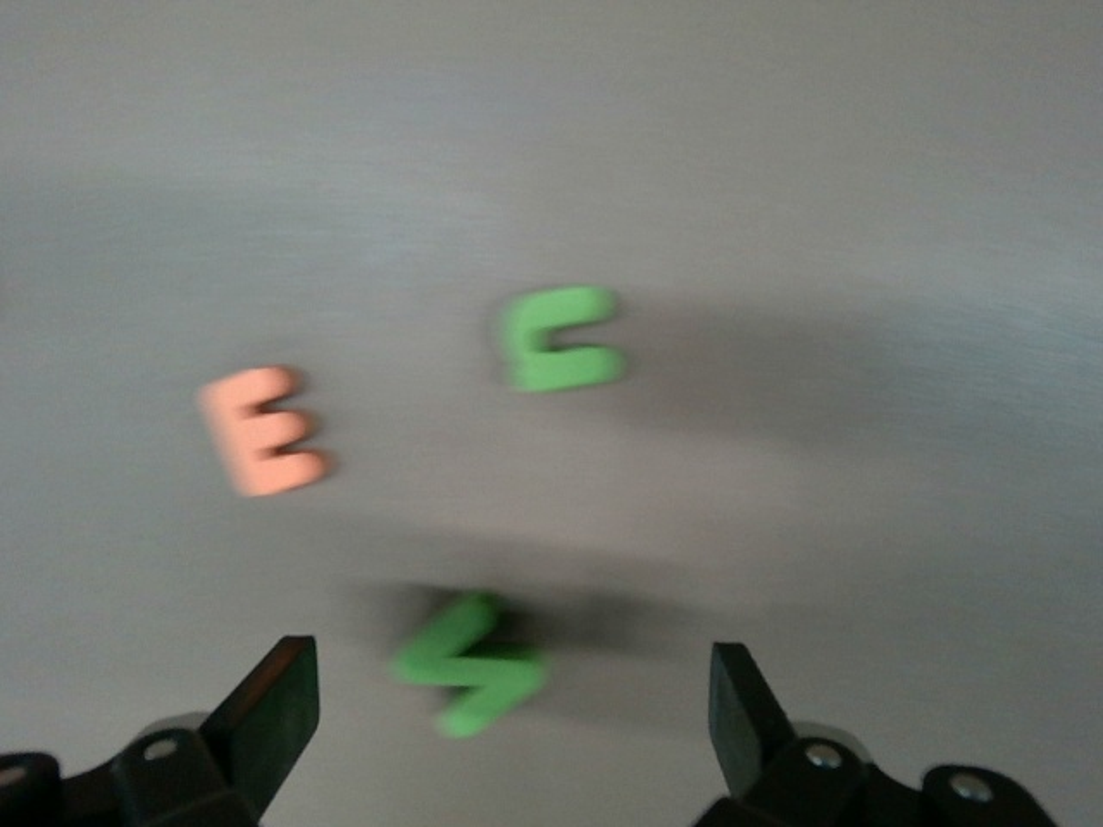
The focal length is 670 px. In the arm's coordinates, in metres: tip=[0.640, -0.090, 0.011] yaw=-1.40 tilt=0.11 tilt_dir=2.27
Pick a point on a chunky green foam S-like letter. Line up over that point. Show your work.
Chunky green foam S-like letter: at (466, 665)
Spot straight below the gripper: (520, 655)
Error right in the image: about -0.015 m
Error up in the image: about -0.003 m
Image right, in the arm's axes = (cos(yaw), sin(yaw)) = (cos(-1.40), sin(-1.40)) = (0.170, -0.985)
Image up, in the arm's axes = (-sin(yaw), cos(yaw)) = (0.985, 0.170)
Move = error right * image right + error up * image up = -0.015 * (0.170, -0.985) + (-0.003) * (0.985, 0.170) = (-0.006, 0.014) m
Goal = tip + move = (0.640, -0.090) + (-0.006, 0.014) = (0.634, -0.076) m
Distance to move = sqrt((-0.006)^2 + 0.014^2) = 0.015 m
Already lined up (within 0.02 m)? 0.015 < 0.02, so yes
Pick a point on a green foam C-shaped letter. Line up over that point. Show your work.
Green foam C-shaped letter: at (560, 367)
Spot straight below the gripper: (520, 655)
Error right in the image: about 0.012 m
Error up in the image: about 0.075 m
Image right, in the arm's axes = (cos(yaw), sin(yaw)) = (cos(-1.40), sin(-1.40)) = (0.170, -0.985)
Image up, in the arm's axes = (-sin(yaw), cos(yaw)) = (0.985, 0.170)
Move = error right * image right + error up * image up = 0.012 * (0.170, -0.985) + 0.075 * (0.985, 0.170) = (0.076, 0.001) m
Goal = tip + move = (0.640, -0.090) + (0.076, 0.001) = (0.716, -0.089) m
Distance to move = sqrt(0.076^2 + 0.001^2) = 0.076 m
Already lined up (within 0.02 m)? 0.076 >= 0.02, so no
